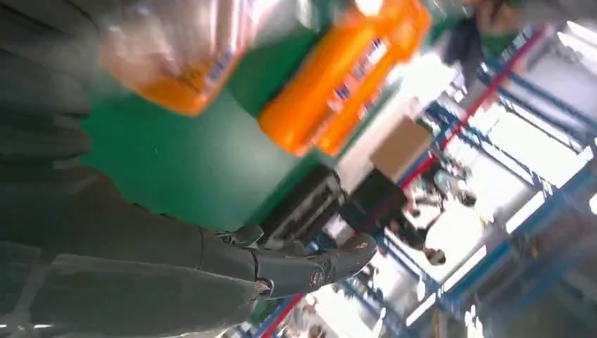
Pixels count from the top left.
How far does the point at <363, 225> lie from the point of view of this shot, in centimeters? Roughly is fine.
approximately 186 centimetres
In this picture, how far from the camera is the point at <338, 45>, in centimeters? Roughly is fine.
approximately 36 centimetres
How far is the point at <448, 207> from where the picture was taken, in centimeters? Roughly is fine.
approximately 386 centimetres
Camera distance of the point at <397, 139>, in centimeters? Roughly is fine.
approximately 114 centimetres
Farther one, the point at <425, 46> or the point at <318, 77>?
the point at <425, 46>
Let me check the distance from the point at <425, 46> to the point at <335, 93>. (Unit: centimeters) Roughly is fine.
approximately 47 centimetres
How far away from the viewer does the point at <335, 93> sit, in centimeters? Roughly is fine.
approximately 38 centimetres
